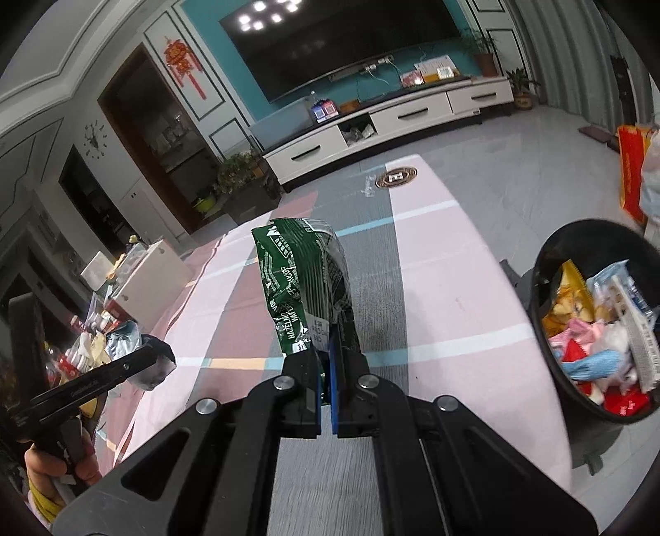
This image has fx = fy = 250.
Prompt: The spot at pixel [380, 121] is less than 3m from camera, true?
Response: yes

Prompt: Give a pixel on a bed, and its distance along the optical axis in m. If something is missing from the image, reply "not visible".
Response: not visible

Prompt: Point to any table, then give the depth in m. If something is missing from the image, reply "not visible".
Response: [445, 288], 0.23m

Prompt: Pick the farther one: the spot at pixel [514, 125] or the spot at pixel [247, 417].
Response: spot at pixel [514, 125]

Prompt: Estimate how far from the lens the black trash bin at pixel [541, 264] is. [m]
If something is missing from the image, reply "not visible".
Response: 0.18

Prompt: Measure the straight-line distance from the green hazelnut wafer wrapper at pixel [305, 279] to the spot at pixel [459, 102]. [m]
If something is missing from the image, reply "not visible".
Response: 1.99

